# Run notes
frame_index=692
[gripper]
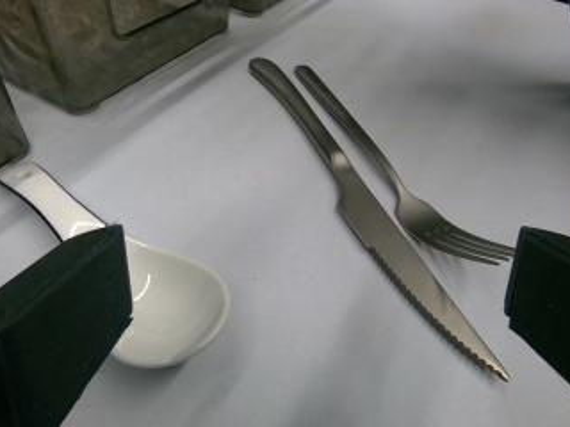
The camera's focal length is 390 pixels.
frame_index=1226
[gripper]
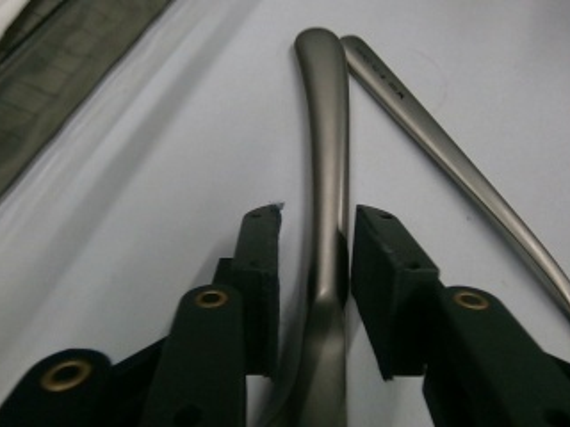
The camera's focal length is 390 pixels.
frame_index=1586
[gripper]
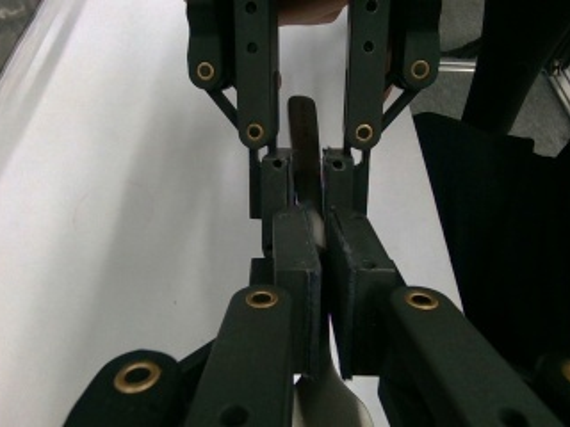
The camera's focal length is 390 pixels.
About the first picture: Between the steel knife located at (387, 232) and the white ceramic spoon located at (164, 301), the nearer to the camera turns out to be the white ceramic spoon.
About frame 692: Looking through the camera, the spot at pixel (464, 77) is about 30 centimeters away.
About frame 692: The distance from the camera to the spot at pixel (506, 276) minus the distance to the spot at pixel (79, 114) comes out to -3 centimeters.
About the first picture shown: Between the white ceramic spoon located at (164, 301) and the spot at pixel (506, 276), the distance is 15 centimeters.
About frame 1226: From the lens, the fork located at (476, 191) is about 13 centimeters away.
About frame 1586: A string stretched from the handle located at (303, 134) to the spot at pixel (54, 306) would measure 14 centimeters.
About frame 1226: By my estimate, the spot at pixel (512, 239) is 12 centimeters from the camera.
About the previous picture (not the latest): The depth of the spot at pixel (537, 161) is 14 centimeters.
